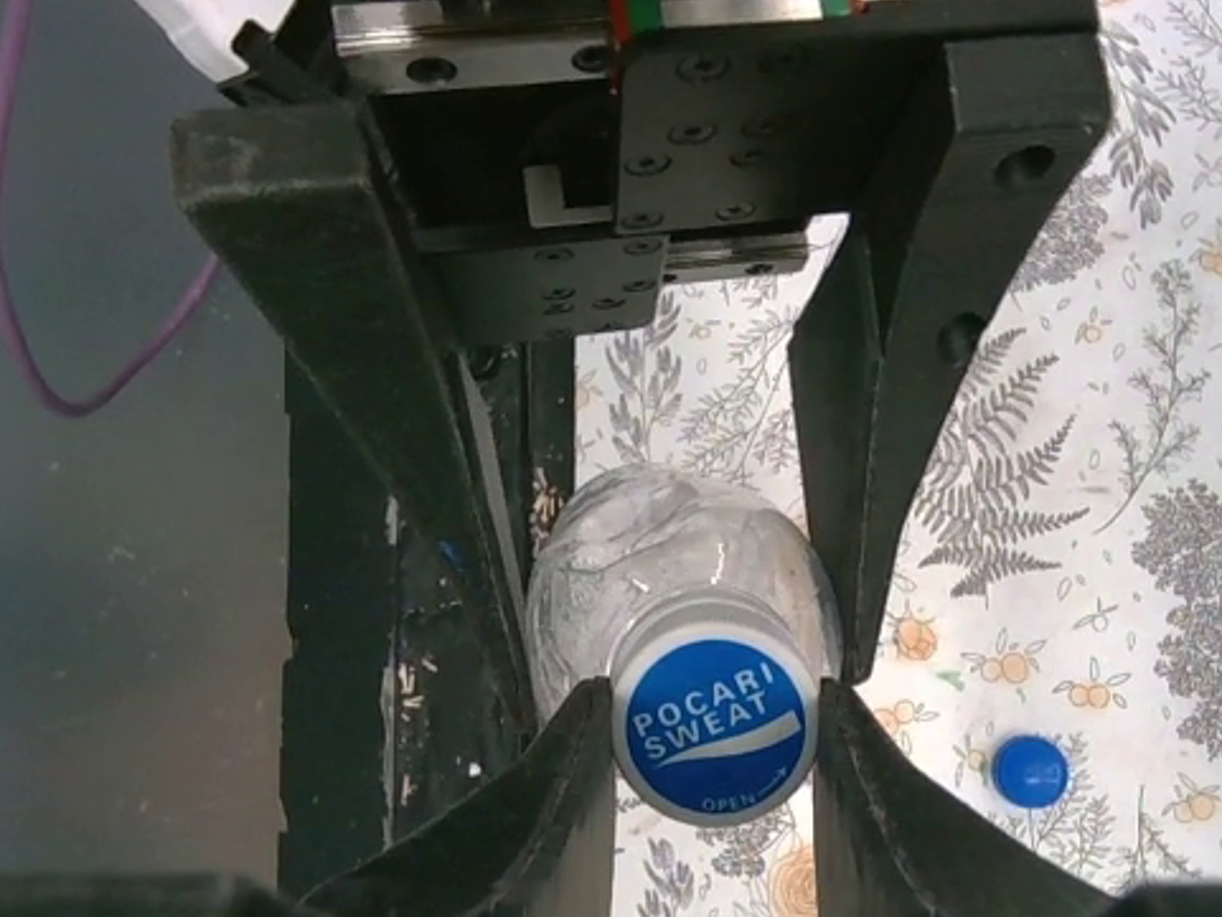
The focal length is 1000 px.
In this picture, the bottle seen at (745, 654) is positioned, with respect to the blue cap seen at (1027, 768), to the left.
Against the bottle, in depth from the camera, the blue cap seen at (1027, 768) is farther.
